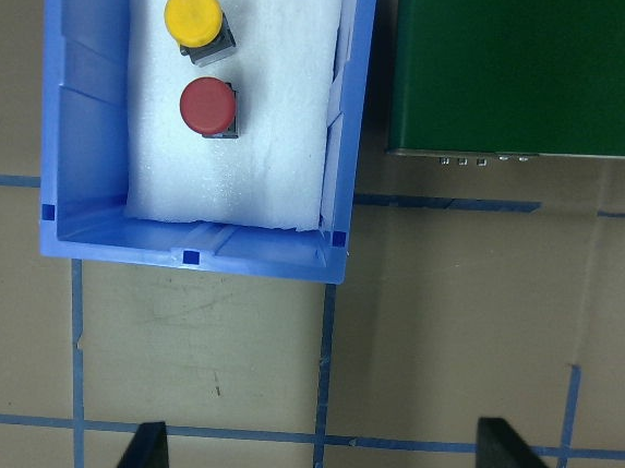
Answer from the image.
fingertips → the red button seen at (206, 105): 24.7 cm
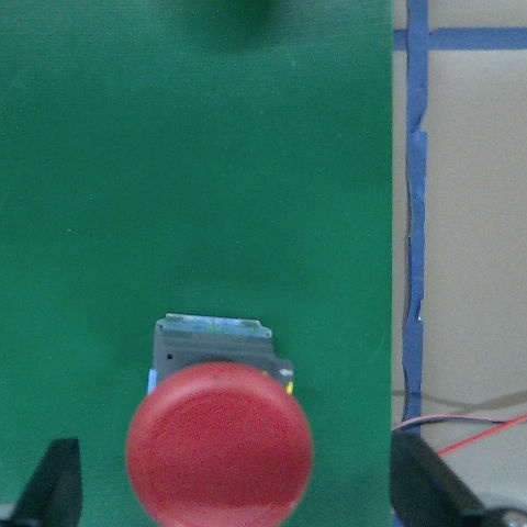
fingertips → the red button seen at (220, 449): 2.8 cm
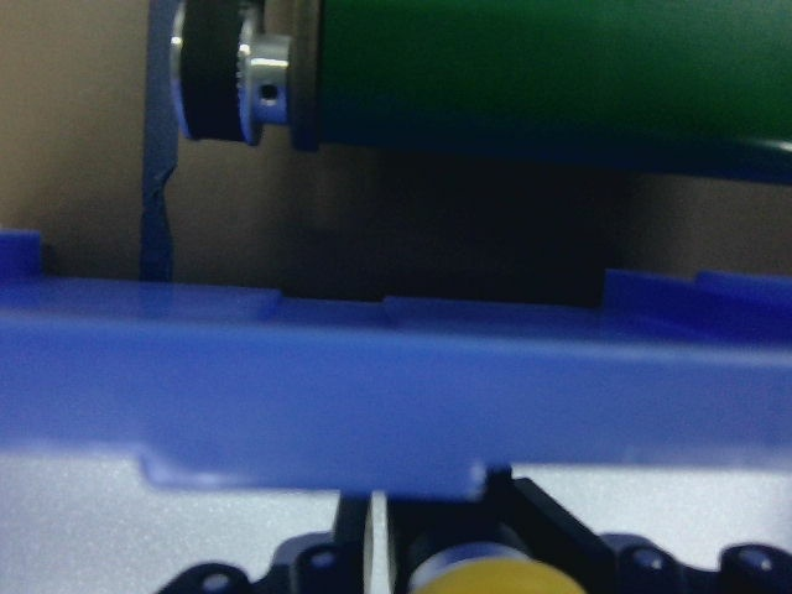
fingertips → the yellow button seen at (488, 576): 6.8 cm
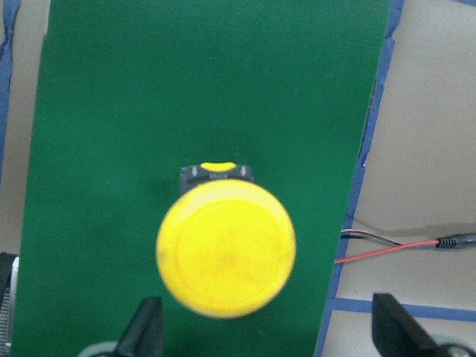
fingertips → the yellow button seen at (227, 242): 5.5 cm
